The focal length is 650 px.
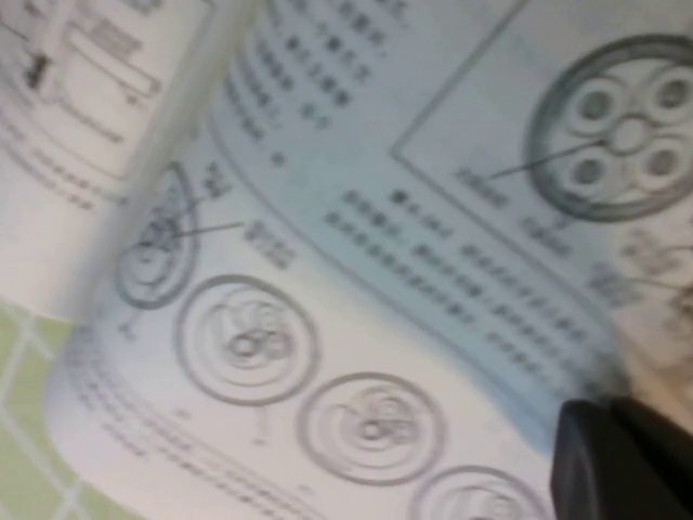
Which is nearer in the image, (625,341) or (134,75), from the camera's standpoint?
(625,341)

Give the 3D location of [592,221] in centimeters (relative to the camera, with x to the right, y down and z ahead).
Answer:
(4.1, -0.9, 10.8)

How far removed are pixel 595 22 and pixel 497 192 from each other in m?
0.03

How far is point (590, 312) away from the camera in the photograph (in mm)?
114

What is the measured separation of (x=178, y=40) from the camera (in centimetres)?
14.0

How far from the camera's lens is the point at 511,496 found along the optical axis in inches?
5.11

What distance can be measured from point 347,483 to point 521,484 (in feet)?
0.12

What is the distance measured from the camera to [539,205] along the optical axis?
11.0 centimetres

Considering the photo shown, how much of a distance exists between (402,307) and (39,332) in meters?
0.14

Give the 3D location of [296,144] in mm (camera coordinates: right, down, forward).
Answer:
(-9, -24, 124)

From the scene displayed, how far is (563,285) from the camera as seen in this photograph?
0.372ft

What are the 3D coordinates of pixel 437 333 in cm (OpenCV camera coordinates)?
(1.8, 1.1, 12.4)

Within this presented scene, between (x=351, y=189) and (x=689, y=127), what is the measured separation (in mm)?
55

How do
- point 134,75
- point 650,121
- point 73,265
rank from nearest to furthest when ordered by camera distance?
point 650,121 → point 134,75 → point 73,265

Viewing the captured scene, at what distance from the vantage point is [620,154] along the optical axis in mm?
103

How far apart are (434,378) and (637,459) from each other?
0.04m

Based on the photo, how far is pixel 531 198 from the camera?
0.361 feet

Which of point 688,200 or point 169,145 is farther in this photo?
point 169,145

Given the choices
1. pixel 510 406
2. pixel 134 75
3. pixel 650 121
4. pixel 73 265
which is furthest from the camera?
pixel 73 265

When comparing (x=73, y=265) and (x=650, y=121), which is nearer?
(x=650, y=121)

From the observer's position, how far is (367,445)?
5.45 inches

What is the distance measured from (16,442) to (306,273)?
0.540ft

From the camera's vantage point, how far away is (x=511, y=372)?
0.396ft
